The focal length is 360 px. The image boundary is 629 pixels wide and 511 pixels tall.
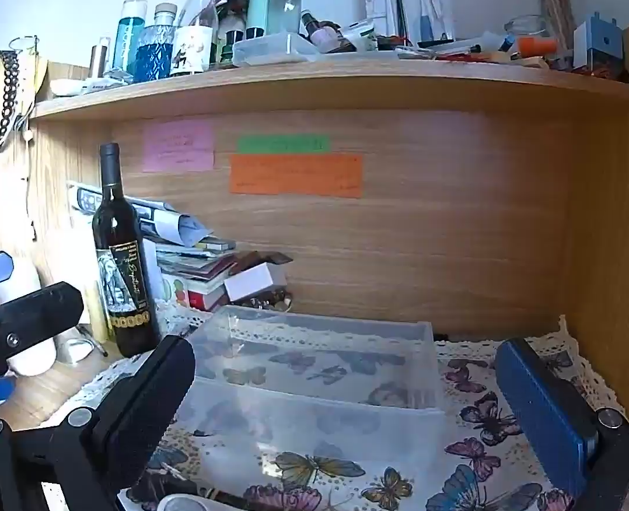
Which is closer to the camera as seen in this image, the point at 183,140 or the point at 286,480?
the point at 286,480

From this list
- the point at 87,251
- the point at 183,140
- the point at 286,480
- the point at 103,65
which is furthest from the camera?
the point at 183,140

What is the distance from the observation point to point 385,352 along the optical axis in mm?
471

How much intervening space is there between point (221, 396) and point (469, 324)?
0.396 meters

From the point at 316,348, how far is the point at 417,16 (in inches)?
18.78

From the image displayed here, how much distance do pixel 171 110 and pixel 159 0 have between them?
0.929ft

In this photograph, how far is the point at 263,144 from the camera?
526 millimetres

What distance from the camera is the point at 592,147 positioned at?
0.344 m

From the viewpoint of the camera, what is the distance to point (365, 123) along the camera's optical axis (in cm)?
48.3

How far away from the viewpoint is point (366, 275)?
1.779 feet

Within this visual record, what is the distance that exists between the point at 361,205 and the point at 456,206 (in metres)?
0.139

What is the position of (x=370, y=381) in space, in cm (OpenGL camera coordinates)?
(6.5, -15.2, -41.1)

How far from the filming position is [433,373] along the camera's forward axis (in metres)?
0.303

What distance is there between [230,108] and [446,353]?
45.8 centimetres

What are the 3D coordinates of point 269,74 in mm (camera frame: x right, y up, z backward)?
(-42, 158, -286)

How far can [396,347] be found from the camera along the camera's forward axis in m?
0.475

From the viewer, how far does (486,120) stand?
1.438ft

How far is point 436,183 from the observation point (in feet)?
1.583

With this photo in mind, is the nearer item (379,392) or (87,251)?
(379,392)

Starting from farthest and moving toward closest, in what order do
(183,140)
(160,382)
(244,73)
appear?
(183,140), (244,73), (160,382)

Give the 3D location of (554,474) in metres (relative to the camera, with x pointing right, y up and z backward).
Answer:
(0.055, -0.053, -0.060)

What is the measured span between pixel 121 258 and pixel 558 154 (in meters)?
0.620

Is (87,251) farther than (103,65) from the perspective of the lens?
Yes
